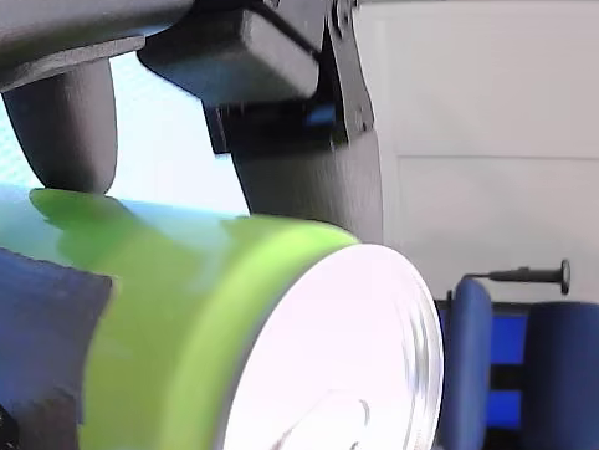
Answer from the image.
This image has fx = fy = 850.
the surface at (421, 238) distance from viewpoint: 244 cm
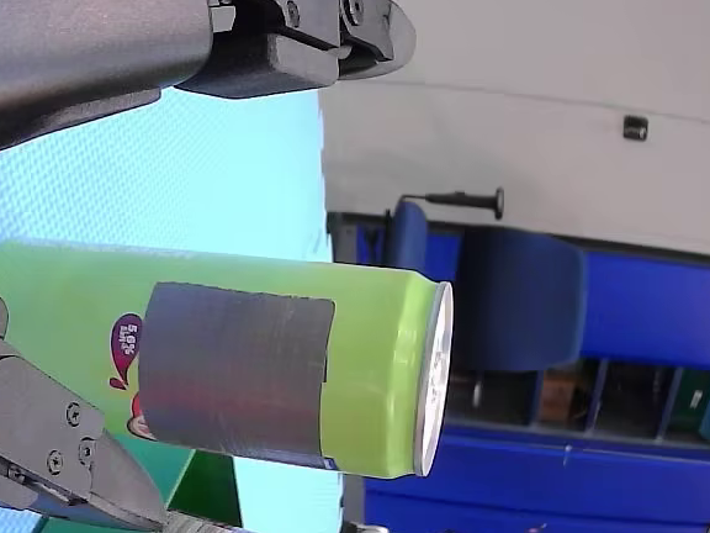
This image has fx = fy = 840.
the surface at (489, 520) distance from viewpoint: 311 cm
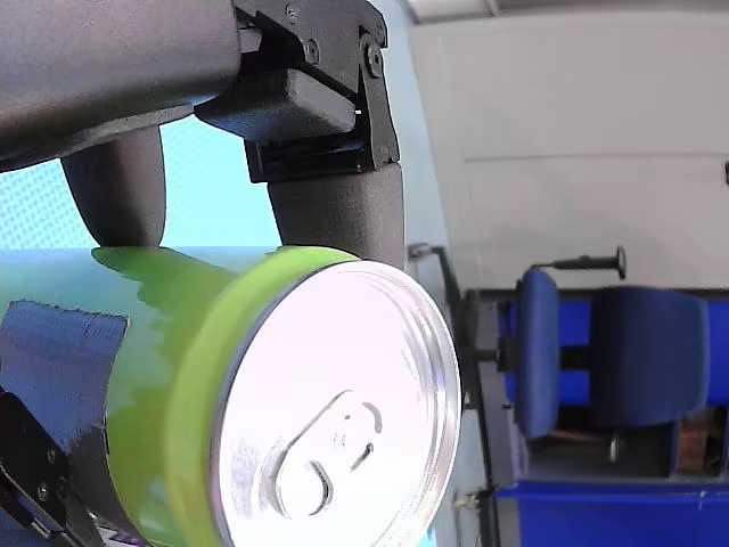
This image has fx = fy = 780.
the surface at (638, 70) distance from viewpoint: 198 cm
